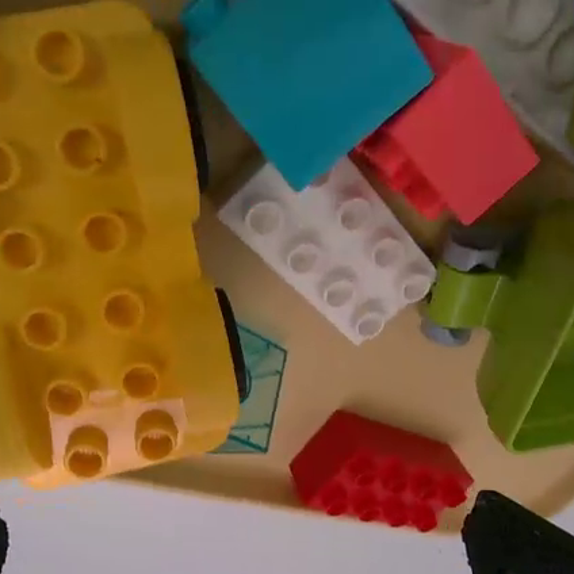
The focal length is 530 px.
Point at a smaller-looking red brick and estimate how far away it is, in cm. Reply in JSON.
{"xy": [387, 478], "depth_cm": 18.7}
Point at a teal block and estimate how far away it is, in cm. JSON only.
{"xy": [314, 75], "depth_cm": 9.5}
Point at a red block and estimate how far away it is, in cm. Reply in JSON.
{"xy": [482, 129], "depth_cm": 10.4}
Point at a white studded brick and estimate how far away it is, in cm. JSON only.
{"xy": [325, 256], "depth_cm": 13.8}
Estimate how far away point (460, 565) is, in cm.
29.6
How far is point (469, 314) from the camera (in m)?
0.15
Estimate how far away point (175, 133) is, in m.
0.10
